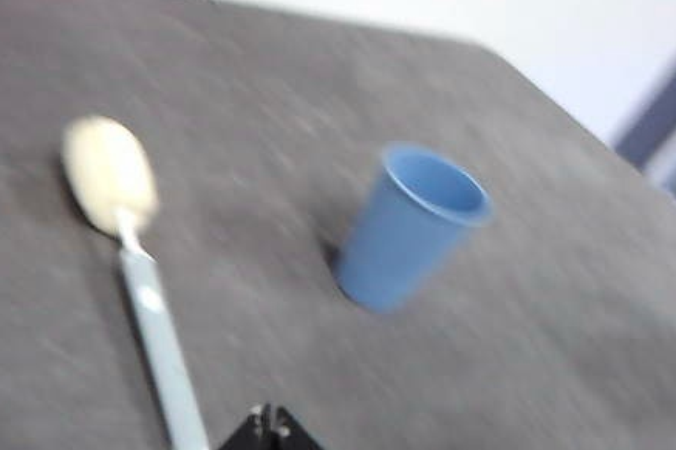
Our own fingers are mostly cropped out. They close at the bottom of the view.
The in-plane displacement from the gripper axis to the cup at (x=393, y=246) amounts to 0.088 m to the right and 0.073 m down.
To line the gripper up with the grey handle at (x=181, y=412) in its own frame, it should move 0.048 m to the left and 0.126 m down.
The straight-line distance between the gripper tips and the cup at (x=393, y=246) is 0.379 m.
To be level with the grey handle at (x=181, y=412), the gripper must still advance 0.223 m.
